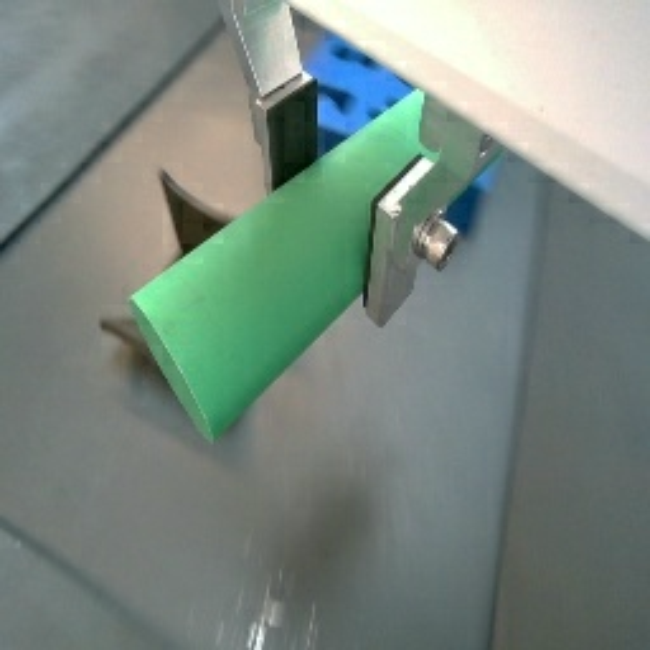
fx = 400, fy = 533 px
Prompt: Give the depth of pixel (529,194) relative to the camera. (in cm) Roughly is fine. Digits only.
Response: 44

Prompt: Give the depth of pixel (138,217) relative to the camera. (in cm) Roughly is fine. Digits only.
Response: 42

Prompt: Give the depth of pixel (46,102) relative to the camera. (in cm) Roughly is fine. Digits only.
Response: 44

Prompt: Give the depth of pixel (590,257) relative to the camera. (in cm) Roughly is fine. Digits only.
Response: 34

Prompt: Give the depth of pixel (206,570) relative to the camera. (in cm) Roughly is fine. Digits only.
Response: 27

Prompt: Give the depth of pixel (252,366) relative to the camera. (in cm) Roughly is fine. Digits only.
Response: 11

